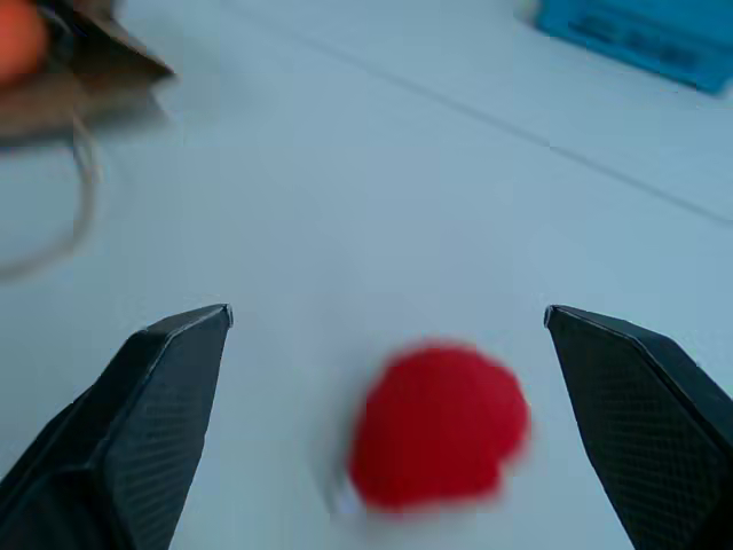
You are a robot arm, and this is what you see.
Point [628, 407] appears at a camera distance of 2.8 in.
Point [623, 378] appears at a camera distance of 2.9 in.
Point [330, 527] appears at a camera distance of 5.2 in.
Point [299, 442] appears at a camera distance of 5.7 in.
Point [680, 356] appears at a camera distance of 2.7 in.
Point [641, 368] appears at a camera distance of 2.7 in.
